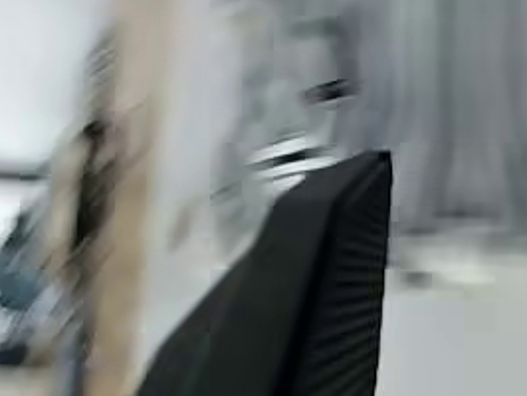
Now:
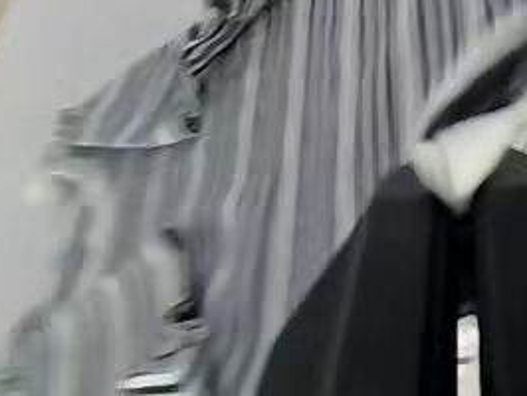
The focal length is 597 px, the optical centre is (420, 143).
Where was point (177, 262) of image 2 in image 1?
[332, 47]
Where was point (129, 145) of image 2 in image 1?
out of view
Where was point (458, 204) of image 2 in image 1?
moved
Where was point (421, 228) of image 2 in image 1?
on the gripper
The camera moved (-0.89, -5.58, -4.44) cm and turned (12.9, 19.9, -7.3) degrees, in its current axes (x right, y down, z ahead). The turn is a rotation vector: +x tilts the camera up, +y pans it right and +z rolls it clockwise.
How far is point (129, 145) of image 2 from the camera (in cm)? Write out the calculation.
Same point in image 1: out of view, so can't triangulate
Depth ≈ 35.2 cm
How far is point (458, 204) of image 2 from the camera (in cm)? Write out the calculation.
Same point in image 1: it moved, so can't triangulate
Depth ≈ 7.5 cm
